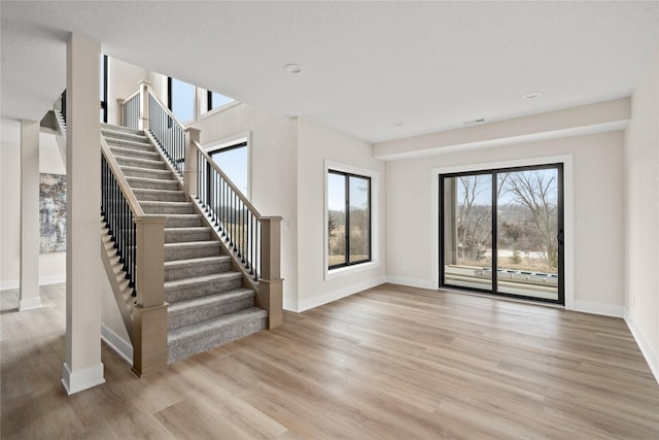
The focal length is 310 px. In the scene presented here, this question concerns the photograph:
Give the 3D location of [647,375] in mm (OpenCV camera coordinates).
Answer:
(2611, 1278, 2588)

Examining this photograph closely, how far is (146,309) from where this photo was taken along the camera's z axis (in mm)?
2633

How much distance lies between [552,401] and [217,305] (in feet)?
10.2

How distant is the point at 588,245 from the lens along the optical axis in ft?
13.9

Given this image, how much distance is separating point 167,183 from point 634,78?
19.5 ft

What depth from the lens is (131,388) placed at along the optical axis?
240 centimetres

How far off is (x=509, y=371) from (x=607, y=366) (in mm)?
915

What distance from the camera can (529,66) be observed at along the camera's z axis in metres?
2.89

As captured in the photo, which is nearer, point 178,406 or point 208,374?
point 178,406

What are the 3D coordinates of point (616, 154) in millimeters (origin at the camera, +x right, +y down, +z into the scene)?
(3686, -847, 4047)

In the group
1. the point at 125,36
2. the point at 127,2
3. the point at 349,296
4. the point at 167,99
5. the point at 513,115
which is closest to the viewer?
the point at 127,2

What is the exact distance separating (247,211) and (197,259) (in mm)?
856

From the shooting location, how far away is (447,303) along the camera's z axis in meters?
4.73

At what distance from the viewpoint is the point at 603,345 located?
318 cm

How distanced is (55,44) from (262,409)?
3.16 metres

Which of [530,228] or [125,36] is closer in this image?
[125,36]

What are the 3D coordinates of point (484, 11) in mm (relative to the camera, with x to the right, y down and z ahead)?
(1034, -1387, 2100)

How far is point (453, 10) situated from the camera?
2.09m

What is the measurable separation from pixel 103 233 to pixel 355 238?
12.2 feet

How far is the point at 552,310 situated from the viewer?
171 inches

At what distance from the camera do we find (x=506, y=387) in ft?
7.91

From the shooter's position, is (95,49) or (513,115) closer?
(95,49)

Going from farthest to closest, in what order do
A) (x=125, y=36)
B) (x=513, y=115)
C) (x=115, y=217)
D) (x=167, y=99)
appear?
(x=167, y=99)
(x=513, y=115)
(x=115, y=217)
(x=125, y=36)
